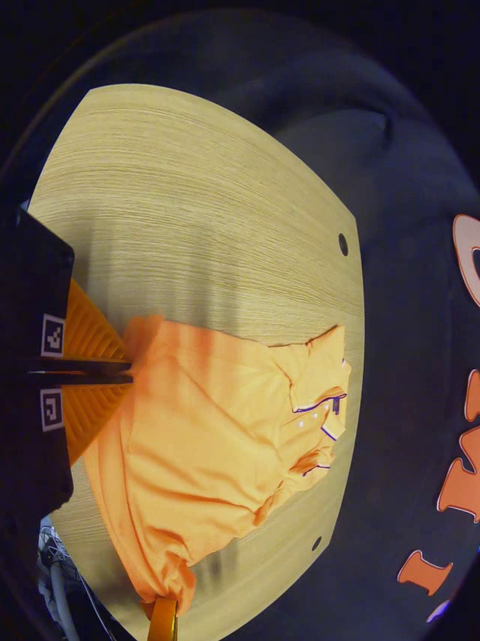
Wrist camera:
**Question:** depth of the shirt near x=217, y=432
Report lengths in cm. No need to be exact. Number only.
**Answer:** 24

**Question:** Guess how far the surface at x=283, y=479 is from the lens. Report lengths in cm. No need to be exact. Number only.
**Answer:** 32

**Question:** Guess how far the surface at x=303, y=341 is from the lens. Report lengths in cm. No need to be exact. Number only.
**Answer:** 38

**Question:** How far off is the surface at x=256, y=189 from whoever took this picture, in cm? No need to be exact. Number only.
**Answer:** 32

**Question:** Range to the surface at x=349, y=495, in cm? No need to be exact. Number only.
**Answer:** 54

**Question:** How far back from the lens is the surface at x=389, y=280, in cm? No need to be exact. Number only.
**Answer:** 53

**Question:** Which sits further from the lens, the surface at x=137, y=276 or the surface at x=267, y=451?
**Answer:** surface at x=267, y=451

